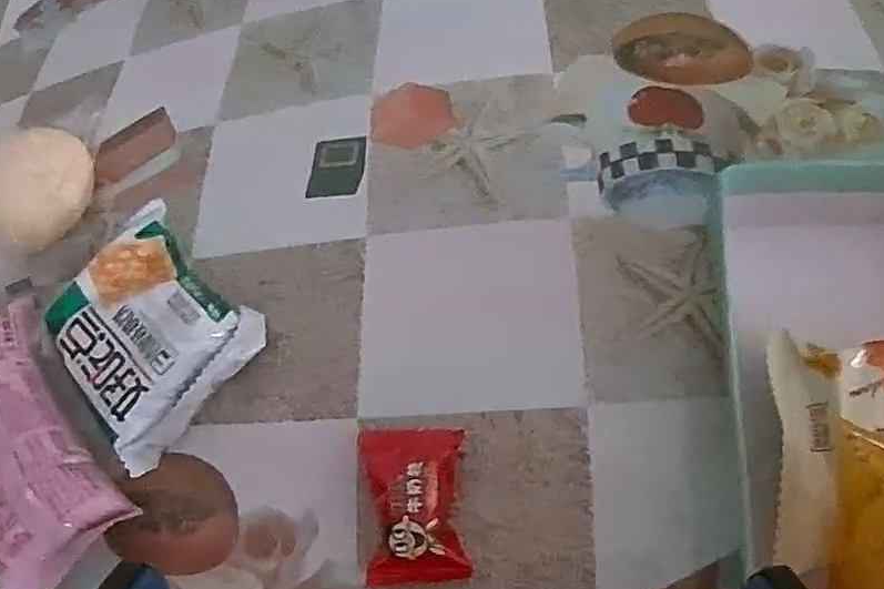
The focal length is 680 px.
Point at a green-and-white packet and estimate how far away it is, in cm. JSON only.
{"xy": [148, 338], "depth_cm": 18.8}
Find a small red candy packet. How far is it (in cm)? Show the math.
Pixel: (412, 505)
Endpoints: (410, 428), (419, 585)
Apparent span = √((419 - 410)² + (585 - 428)²) = 157 px
Real span ≈ 4.2 cm
Depth = focal length × real span / apparent span = 680 × 4.2 / 157 = 18.2 cm
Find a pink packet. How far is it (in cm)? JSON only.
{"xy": [20, 461], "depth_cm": 17.3}
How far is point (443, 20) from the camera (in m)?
0.242
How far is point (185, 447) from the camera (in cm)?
20.2
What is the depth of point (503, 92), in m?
0.224
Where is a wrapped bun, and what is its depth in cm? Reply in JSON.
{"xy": [36, 191], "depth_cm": 21.6}
